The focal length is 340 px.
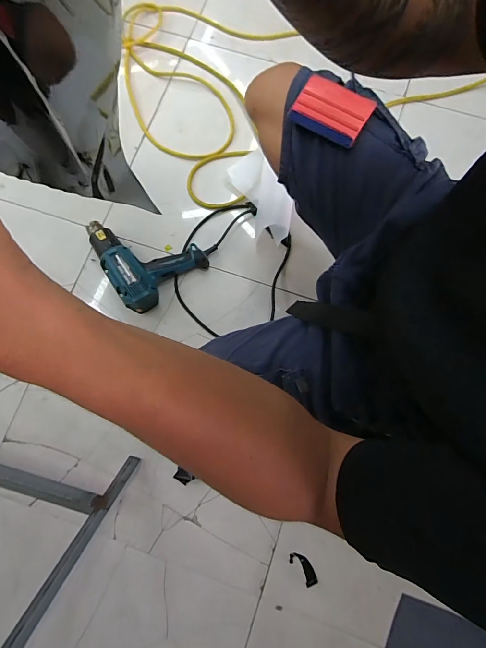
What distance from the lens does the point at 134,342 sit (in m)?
0.141

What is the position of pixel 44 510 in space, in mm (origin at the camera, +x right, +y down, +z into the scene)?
(-394, 371, 676)

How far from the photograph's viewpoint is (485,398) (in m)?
0.346

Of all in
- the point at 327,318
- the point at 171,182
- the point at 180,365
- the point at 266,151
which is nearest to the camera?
the point at 180,365

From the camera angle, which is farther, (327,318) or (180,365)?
(327,318)

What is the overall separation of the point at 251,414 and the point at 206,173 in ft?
2.540

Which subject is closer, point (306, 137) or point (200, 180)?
point (306, 137)

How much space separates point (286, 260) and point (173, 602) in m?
0.734

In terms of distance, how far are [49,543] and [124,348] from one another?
0.725 meters

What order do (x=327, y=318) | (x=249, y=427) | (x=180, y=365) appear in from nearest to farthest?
(x=180, y=365)
(x=249, y=427)
(x=327, y=318)

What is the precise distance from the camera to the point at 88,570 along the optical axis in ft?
2.133

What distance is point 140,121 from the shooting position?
0.839 meters

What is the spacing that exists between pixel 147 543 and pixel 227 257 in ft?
2.014

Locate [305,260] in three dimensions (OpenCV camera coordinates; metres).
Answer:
(0.144, -0.146, 0.781)

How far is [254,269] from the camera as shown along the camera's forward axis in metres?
0.785

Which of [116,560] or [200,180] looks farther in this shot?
[200,180]

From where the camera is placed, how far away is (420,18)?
21.8cm

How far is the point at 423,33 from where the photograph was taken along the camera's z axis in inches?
9.08

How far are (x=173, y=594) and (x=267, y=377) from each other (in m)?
0.508

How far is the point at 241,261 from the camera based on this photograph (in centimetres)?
78.6

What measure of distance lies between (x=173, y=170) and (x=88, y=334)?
2.698ft

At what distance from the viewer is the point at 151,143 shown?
2.785 feet

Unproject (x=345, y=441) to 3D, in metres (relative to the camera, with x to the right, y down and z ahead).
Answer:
(0.072, 0.083, 0.240)
